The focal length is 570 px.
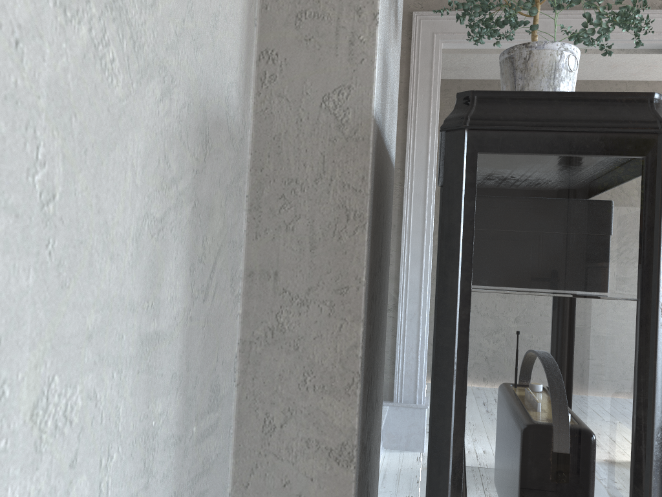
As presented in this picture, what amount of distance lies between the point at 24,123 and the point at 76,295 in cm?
15

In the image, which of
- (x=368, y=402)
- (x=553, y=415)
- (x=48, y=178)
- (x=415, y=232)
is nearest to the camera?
(x=48, y=178)

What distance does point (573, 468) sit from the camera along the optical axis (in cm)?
77

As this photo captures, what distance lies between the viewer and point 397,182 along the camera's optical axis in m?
3.93

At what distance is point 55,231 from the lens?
0.46 meters

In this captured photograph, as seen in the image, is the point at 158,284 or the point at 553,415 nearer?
the point at 158,284

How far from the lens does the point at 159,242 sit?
0.63 m

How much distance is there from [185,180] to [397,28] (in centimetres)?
72

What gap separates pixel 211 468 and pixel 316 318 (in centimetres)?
26

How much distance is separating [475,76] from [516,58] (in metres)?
5.43

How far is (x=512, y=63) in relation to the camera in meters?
1.01

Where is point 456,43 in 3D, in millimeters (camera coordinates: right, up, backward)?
(686, 1403, -3915)

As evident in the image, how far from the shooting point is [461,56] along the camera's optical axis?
558 cm

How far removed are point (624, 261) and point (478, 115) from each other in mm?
279

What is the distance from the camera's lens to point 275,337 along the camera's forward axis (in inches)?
35.2

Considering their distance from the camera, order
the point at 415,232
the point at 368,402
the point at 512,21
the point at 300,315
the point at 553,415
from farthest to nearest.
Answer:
the point at 415,232 → the point at 512,21 → the point at 368,402 → the point at 300,315 → the point at 553,415

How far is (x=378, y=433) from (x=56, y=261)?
0.93 m

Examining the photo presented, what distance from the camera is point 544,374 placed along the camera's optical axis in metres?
0.78

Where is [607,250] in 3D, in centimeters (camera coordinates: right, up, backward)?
(34, 0, -77)

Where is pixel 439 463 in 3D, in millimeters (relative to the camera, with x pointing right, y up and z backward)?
(116, -296, -791)

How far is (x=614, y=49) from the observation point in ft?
12.7

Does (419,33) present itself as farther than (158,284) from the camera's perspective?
Yes

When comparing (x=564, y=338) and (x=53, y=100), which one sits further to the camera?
(x=564, y=338)
